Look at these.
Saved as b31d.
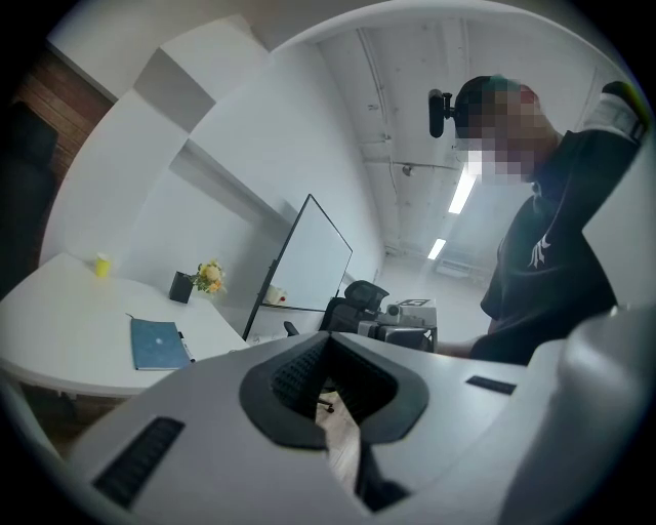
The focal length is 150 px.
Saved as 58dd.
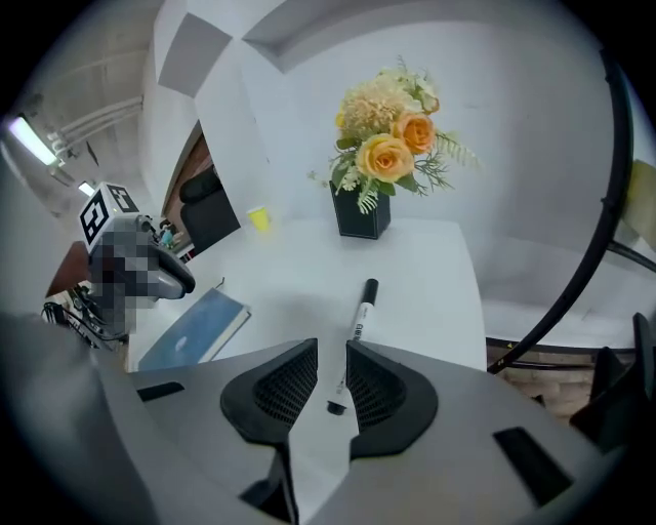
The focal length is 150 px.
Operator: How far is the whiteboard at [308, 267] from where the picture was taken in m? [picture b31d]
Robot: 1.37 meters.
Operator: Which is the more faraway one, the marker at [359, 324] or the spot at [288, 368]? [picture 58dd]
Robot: The marker at [359, 324].
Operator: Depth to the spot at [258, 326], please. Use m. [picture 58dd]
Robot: 0.18 meters.
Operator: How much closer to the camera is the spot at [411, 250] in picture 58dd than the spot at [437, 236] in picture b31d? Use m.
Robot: 3.38 meters.
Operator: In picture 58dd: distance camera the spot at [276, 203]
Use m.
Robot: 0.52 meters.
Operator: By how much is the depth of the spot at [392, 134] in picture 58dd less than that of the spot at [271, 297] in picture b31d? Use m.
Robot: 0.88 meters.
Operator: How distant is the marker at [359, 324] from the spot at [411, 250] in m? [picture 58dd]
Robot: 0.16 meters.
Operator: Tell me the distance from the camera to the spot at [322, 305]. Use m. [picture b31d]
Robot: 1.77 meters.
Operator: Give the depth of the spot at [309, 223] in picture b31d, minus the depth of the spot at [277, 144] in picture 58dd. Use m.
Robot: 0.84 meters.
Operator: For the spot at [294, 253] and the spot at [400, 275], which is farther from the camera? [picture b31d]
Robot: The spot at [400, 275].
